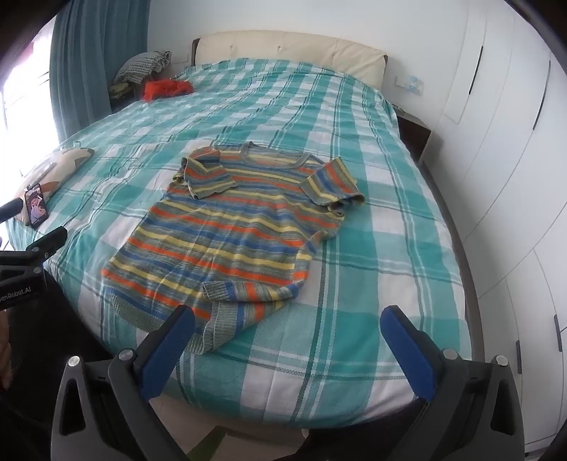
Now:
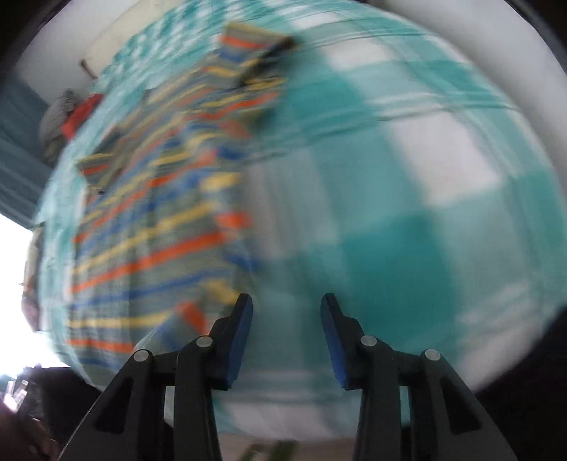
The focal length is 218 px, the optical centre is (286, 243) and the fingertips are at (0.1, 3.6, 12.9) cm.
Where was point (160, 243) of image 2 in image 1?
[248, 268]
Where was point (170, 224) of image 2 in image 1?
[260, 263]
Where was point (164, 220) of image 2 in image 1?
[257, 259]
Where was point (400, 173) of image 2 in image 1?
[371, 296]
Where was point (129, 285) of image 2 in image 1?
[212, 276]
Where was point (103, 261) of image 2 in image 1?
[187, 247]
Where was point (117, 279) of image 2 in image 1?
[200, 267]
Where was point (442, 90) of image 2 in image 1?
[415, 263]
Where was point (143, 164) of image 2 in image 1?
[243, 209]
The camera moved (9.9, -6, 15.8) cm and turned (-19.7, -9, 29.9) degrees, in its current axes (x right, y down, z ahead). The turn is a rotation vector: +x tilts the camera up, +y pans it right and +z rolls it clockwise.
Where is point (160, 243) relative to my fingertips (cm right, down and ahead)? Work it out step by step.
In image 1: (248, 268)
Lens distortion: too large to triangulate
Depth ≈ 15.0 cm
Right of the camera ≈ -9.8 cm
Down from the camera ≈ 0.0 cm
Offset = (right, down, depth) - fingertips = (-9.8, 0.0, 15.0) - (0.1, 3.6, 12.9) = (-9.9, -3.6, 2.1) cm
Is that point where the fingertips would close? no
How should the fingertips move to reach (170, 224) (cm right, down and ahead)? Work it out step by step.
In image 1: (260, 263)
Lens distortion: too large to triangulate
Depth ≈ 15.2 cm
Right of the camera ≈ -9.0 cm
Down from the camera ≈ -1.5 cm
Offset = (right, down, depth) - fingertips = (-9.0, -1.5, 15.2) - (0.1, 3.6, 12.9) = (-9.1, -5.1, 2.3) cm
Is that point where the fingertips would close? no
